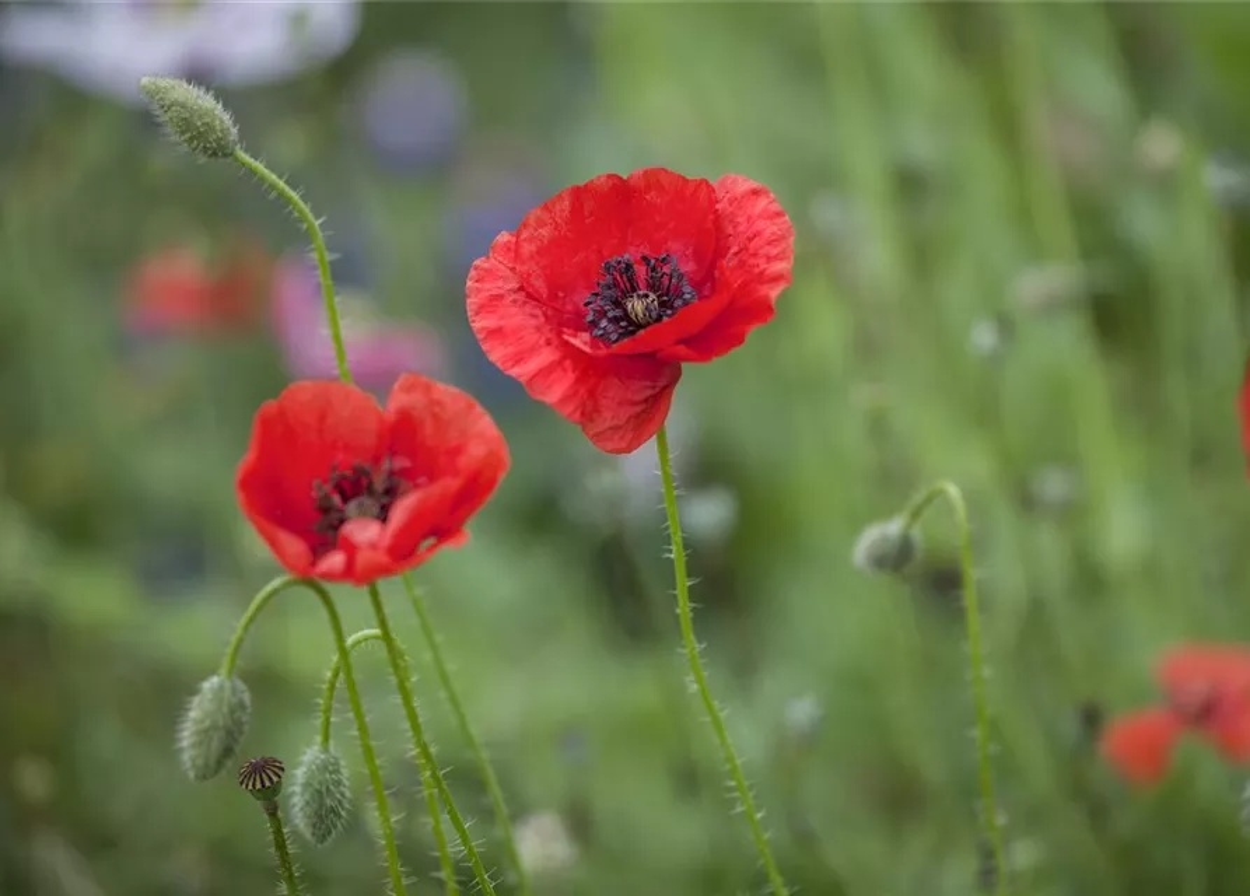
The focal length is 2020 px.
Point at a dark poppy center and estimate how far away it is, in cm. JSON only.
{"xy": [636, 296], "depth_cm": 36.8}
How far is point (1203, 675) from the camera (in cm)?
50.3
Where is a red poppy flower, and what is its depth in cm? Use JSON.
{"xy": [627, 291], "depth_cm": 37.0}
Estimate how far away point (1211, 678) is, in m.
0.50
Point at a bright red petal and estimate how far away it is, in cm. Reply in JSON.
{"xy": [563, 360], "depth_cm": 35.1}
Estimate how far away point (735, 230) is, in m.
0.37
